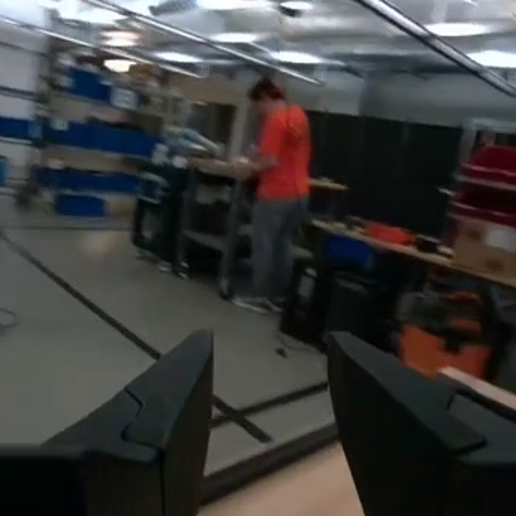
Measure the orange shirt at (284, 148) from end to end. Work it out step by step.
Real span ≈ 63.5 cm
Edges: (283, 197), (286, 104)
Span in the image = √((286 − 283)² + (197 − 104)²) = 93 px
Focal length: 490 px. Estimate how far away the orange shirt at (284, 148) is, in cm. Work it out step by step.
Distance from the camera = focal length × real span / span in the image = 490 × 63.5 / 93 = 334.6 cm
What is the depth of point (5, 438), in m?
1.799
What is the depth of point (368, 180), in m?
4.678
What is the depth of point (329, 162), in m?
4.886
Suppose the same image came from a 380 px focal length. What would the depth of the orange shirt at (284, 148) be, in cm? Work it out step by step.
Distance from the camera = focal length × real span / span in the image = 380 × 63.5 / 93 = 259.5 cm
